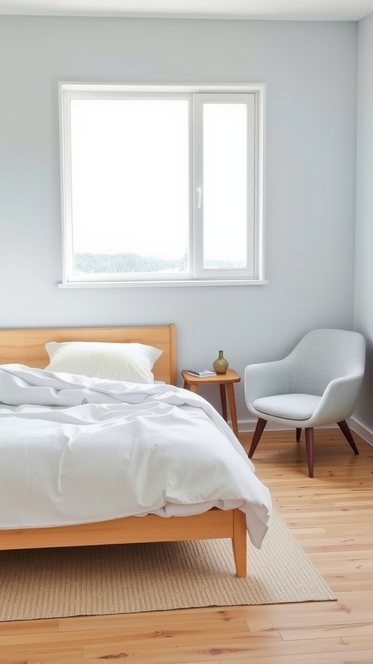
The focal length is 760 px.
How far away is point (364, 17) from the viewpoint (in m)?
4.64

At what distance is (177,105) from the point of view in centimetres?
480

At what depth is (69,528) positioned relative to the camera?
2748mm

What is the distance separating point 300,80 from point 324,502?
2619mm

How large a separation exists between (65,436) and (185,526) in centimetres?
57

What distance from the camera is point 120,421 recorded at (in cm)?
317

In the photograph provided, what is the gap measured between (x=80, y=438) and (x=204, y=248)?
7.51ft

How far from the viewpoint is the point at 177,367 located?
487cm

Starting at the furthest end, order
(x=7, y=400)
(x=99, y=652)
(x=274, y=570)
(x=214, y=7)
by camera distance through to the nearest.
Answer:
(x=214, y=7) > (x=7, y=400) > (x=274, y=570) > (x=99, y=652)

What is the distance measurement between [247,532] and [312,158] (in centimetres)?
270

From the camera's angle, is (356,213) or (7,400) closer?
(7,400)

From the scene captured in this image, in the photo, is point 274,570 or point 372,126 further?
point 372,126

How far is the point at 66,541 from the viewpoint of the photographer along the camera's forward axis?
2.77 metres

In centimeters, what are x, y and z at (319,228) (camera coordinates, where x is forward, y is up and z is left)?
(488, 66, -85)

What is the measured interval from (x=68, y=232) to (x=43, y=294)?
42 centimetres

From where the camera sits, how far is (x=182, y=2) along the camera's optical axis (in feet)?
14.0

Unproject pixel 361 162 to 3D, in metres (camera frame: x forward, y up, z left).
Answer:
(4.77, 1.06, -1.10)

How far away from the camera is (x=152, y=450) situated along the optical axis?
283 centimetres

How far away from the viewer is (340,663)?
7.57 feet

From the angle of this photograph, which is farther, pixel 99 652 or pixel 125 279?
pixel 125 279

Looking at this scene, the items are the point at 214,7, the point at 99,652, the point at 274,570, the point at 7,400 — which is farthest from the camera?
the point at 214,7

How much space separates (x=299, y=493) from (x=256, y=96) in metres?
2.49

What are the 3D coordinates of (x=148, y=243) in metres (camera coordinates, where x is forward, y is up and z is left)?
(4.89, 0.57, 0.24)
